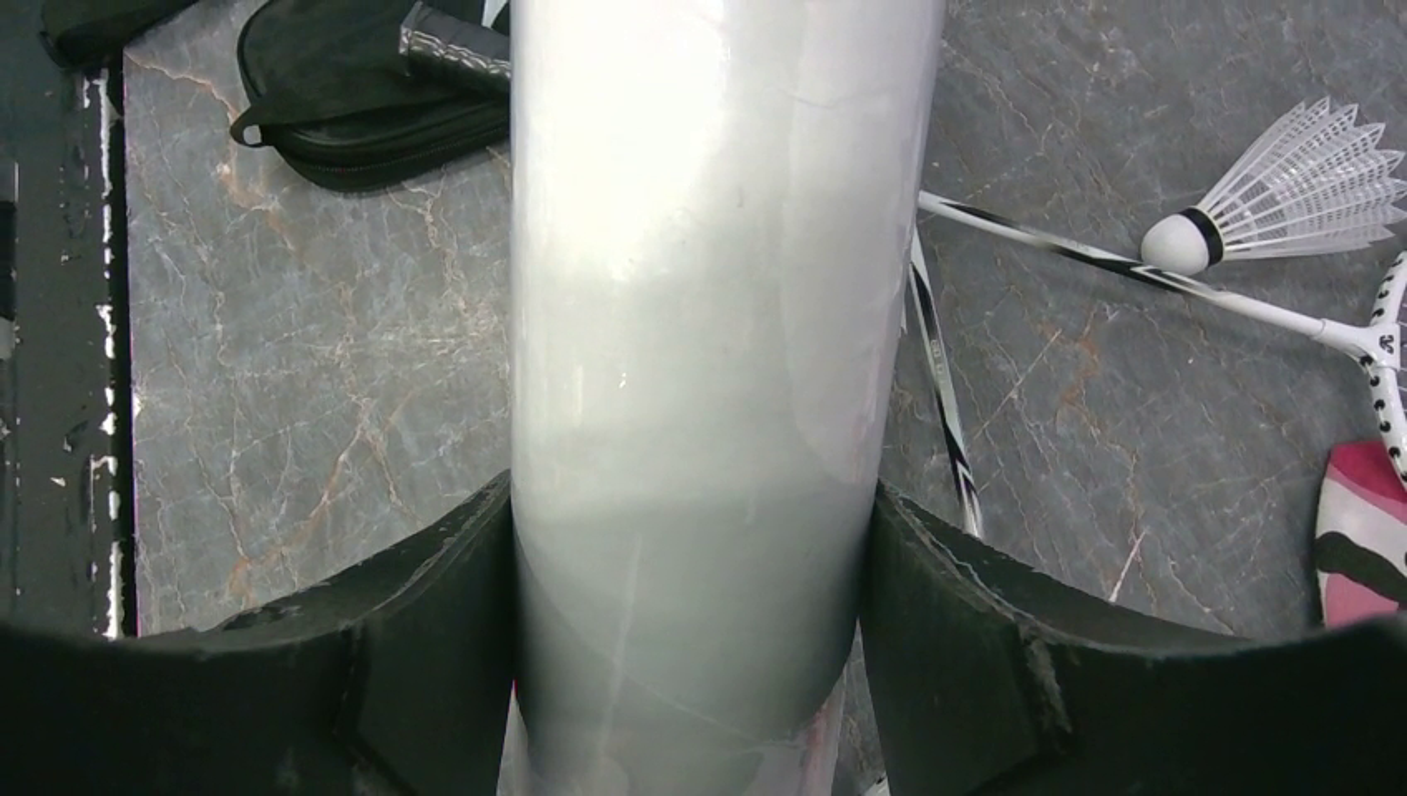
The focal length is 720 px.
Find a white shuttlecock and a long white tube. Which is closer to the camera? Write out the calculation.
White shuttlecock: at (1306, 194), depth ~ 27.4 cm
Long white tube: at (720, 116), depth ~ 8.6 cm
Comparison: 8.6 < 27.4
Closer: long white tube
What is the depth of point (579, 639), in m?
0.11
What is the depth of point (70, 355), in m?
0.30
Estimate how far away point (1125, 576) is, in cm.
29.1
